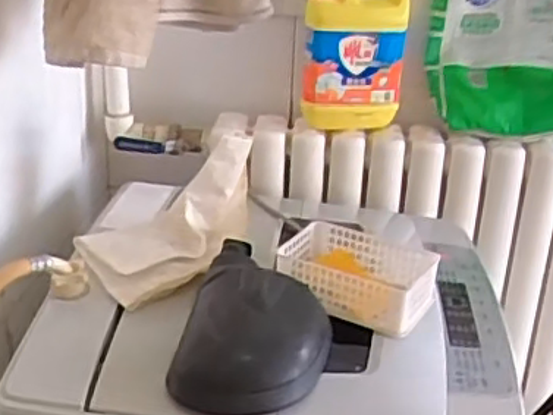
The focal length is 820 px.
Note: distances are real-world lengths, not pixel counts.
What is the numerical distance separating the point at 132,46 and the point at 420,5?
51.4 cm

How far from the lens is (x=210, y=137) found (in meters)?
1.26

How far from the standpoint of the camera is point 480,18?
119.8 cm

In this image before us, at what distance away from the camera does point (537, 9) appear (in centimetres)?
117.5

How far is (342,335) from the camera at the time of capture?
33.76 inches

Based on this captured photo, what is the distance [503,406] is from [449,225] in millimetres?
439

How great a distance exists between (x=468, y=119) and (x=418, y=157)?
9.3 centimetres

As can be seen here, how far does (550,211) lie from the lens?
122.2 cm

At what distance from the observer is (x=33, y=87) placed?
1.10m

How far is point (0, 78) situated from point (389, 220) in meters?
0.56

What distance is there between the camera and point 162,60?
1237 mm

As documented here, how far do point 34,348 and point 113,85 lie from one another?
1.679ft

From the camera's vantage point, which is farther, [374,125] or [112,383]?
[374,125]

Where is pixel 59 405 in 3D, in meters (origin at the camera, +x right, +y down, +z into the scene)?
(-0.198, 0.181, 0.753)

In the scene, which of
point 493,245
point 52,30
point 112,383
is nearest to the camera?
point 52,30

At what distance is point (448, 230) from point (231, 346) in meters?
0.55

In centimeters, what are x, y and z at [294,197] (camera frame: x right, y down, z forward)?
(2.7, -1.6, 125.4)

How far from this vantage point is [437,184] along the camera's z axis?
121.6 centimetres

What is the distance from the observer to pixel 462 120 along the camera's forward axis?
3.968 feet

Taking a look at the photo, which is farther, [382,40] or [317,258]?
[382,40]

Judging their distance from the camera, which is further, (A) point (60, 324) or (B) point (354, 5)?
(B) point (354, 5)

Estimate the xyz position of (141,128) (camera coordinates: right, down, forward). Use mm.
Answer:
(-205, -120, 1246)

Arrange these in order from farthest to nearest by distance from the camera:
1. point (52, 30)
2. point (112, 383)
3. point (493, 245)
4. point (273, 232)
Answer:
point (493, 245) → point (273, 232) → point (112, 383) → point (52, 30)
